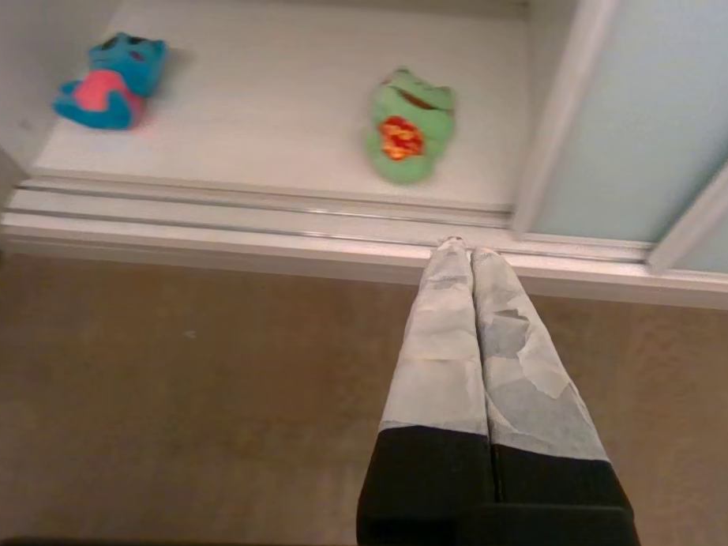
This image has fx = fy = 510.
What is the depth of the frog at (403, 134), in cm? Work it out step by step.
Real size ≈ 15.6 cm
Edge pixels: (384, 177), (428, 83)
Size in pixels = √((428 − 384)² + (177 − 83)²) = 104 px
Depth = focal length × real size ÷ size in pixels = 510 × 15.6 ÷ 104 = 76.5 cm
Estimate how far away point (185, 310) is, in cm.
74.4
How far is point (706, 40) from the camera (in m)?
0.442
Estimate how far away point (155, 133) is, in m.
0.784
